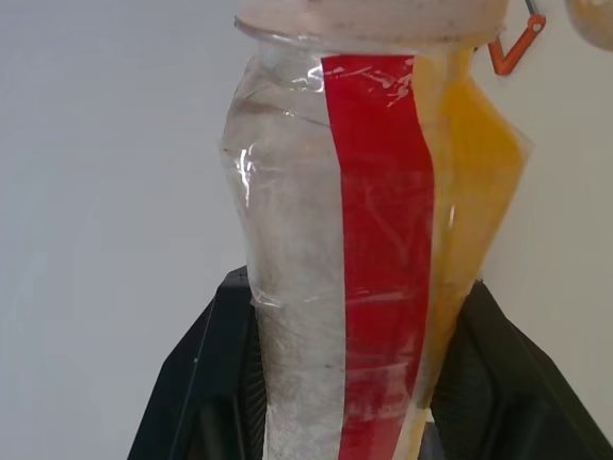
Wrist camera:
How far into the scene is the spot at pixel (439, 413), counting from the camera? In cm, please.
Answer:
7.6 centimetres.
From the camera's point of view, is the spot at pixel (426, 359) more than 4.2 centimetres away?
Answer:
Yes
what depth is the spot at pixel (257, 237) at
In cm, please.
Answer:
6.8 centimetres from the camera.
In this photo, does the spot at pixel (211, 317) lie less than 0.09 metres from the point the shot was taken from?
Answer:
Yes
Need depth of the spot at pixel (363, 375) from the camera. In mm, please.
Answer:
The depth is 72 millimetres.
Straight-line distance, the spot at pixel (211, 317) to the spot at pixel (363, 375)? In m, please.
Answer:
About 0.028 metres, straight-line.
